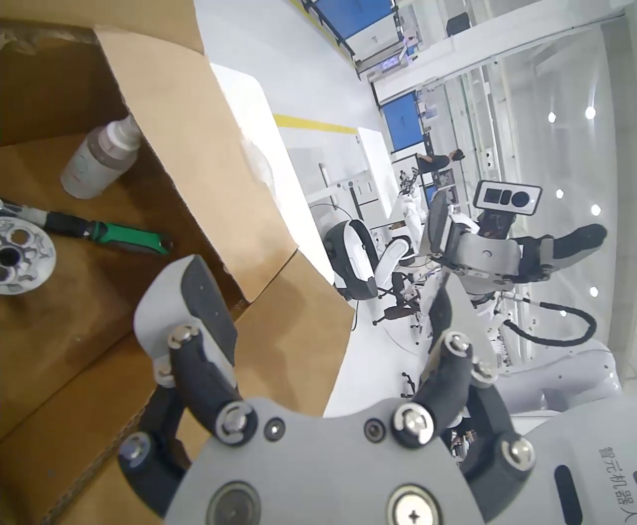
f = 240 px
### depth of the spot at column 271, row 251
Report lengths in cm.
Somewhere near 26.3cm.

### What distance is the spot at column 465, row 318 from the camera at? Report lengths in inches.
Somewhere near 3.8in.

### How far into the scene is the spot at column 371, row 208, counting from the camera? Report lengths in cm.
Looks like 320.1cm.

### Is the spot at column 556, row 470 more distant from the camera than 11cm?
Yes.

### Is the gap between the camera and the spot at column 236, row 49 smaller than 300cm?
Yes.

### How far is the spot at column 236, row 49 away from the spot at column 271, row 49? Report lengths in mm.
Roughly 586mm.

